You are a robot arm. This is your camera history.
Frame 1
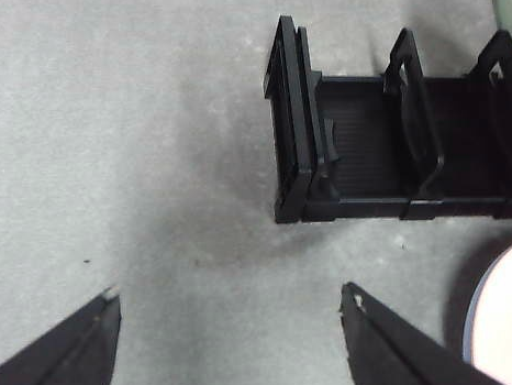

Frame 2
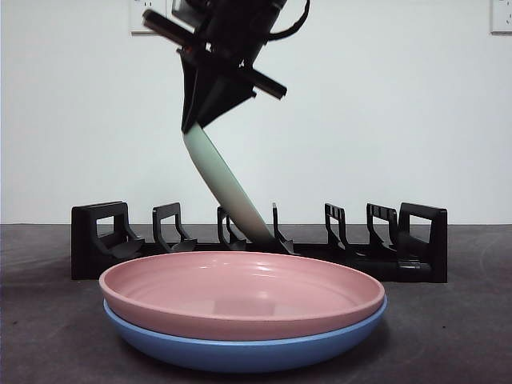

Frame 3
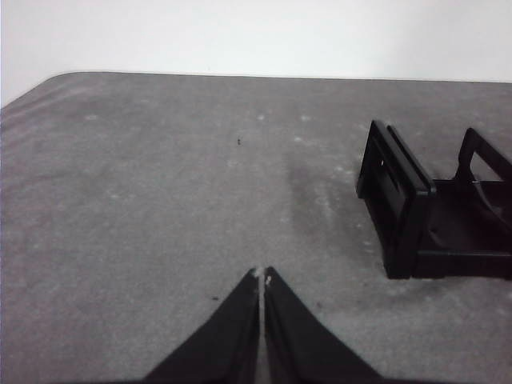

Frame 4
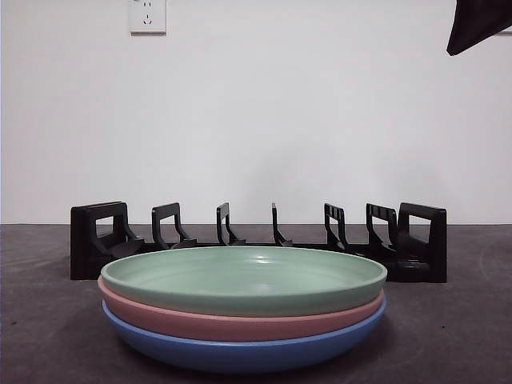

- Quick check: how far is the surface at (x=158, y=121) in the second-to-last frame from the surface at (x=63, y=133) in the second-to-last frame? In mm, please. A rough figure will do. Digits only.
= 120
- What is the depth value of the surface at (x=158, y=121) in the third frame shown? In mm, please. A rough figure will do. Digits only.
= 510
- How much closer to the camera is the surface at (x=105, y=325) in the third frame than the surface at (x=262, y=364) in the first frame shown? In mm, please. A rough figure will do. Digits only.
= 77
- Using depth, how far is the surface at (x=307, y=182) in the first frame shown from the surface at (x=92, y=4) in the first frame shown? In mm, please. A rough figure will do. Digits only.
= 261
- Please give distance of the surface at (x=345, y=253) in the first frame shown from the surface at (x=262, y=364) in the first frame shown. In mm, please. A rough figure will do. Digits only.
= 95
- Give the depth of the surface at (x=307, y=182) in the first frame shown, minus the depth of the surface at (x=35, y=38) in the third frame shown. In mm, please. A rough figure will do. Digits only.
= -358
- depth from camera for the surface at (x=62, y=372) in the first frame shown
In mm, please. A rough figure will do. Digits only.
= 89
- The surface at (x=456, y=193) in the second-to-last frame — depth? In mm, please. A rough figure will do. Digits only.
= 355
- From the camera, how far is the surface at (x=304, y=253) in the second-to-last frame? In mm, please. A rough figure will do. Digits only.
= 296
